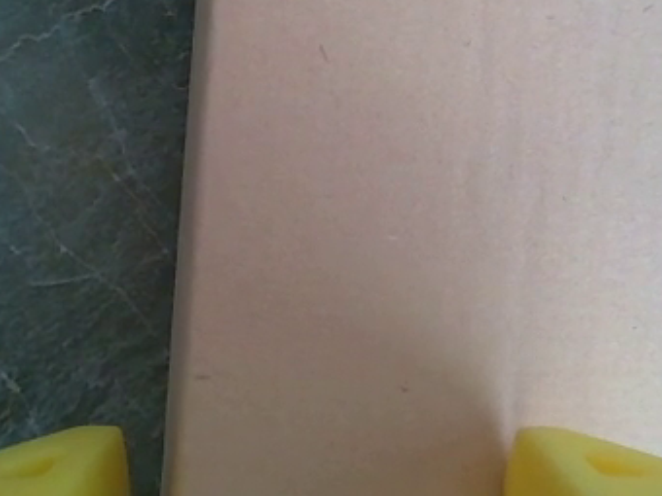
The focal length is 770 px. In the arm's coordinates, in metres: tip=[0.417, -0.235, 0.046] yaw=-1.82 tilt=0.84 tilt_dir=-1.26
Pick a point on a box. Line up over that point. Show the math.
Box: at (532, 216)
Where the gripper would land: (317, 462)
Gap right in the picture ~ 0.021 m
Gap up in the picture ~ 0.030 m
Picture right, in the arm's axes = (cos(yaw), sin(yaw)) = (cos(-1.82), sin(-1.82)) = (-0.247, -0.969)
Picture up, in the arm's axes = (-sin(yaw), cos(yaw)) = (0.969, -0.247)
Move = gap right * picture right + gap up * picture up = 0.021 * (-0.247, -0.969) + 0.030 * (0.969, -0.247) = (0.024, -0.028) m
Goal = tip + move = (0.417, -0.235) + (0.024, -0.028) = (0.441, -0.263) m
Distance to move = sqrt(0.024**2 + (-0.028)**2) = 0.037 m
Lined up before the move (within 0.02 m)? 0.037 >= 0.02, so no
